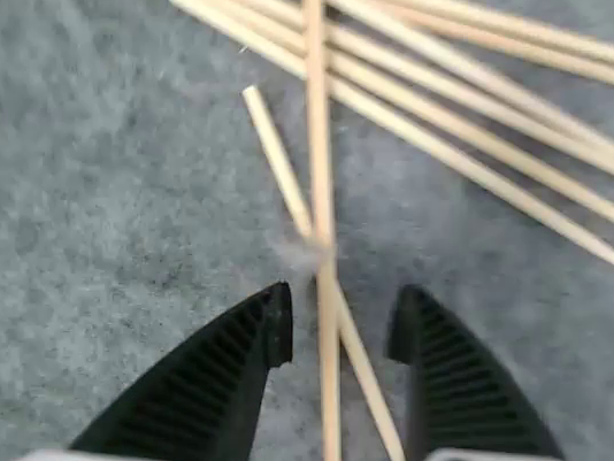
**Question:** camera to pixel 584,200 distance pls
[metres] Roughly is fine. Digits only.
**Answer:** 0.20

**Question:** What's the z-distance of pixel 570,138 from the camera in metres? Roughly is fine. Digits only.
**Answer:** 0.20

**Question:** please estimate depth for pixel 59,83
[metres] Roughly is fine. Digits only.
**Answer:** 0.16

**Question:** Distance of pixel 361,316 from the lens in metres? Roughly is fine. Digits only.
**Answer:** 0.19

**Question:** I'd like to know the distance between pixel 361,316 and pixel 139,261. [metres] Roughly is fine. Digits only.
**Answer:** 0.08

